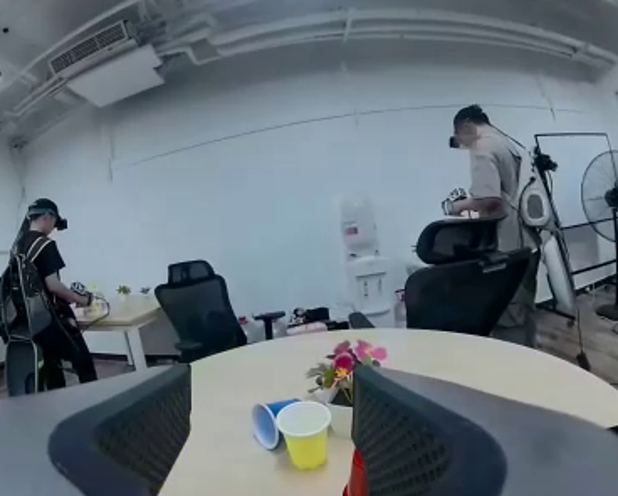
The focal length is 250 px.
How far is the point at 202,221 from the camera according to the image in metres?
2.181

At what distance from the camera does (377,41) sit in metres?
2.171

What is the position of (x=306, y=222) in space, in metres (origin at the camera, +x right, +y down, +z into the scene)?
(-0.020, -0.219, 2.192)

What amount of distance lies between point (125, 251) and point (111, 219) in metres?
0.396

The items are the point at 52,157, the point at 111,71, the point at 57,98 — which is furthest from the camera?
the point at 52,157

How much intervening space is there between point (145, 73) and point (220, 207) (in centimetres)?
151.2

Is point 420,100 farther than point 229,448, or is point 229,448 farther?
point 420,100

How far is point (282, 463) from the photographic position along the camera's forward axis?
0.304 metres

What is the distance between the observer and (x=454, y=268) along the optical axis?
703 millimetres

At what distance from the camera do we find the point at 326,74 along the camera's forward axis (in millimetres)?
2181

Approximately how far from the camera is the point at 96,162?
2.170m

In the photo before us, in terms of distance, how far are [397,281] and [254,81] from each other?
91.44 inches

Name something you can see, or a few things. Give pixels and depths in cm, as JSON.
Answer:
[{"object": "upright yellow cup", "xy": [308, 432], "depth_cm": 28.1}]

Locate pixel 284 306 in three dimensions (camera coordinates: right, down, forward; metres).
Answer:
(-0.209, 0.520, 2.191)

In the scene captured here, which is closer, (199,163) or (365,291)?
(365,291)

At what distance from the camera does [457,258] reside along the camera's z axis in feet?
2.612

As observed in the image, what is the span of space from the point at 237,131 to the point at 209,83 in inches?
26.77

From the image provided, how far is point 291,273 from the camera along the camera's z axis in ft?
7.190
